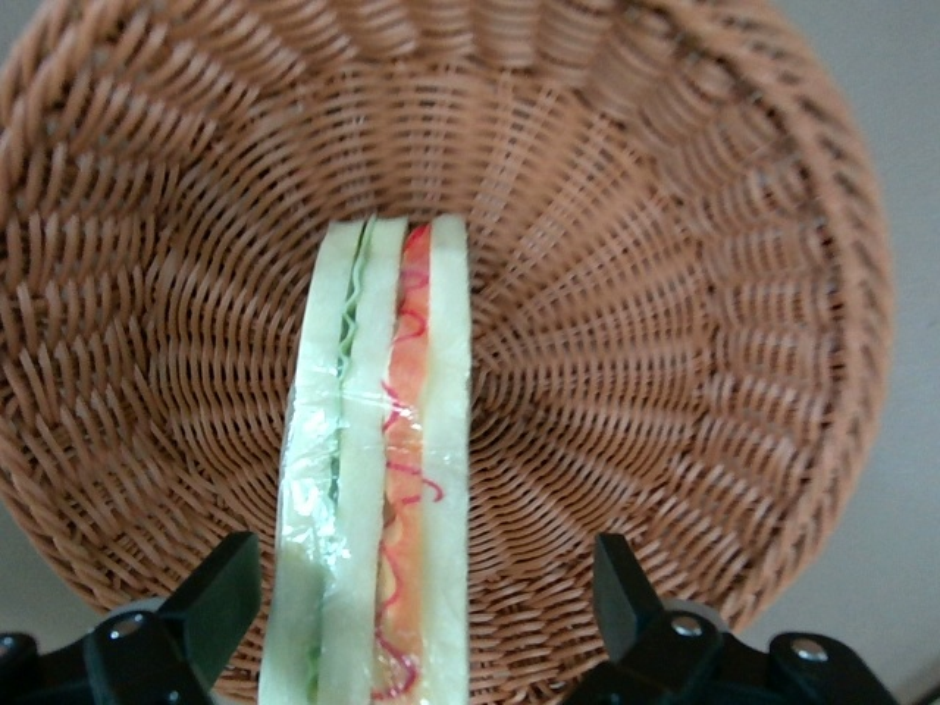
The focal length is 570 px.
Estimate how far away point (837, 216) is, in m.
0.16
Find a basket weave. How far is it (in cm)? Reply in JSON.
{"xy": [663, 323], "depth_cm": 21.6}
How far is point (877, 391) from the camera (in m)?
0.18
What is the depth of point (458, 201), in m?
0.20
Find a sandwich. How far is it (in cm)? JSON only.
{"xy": [384, 485], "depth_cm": 15.1}
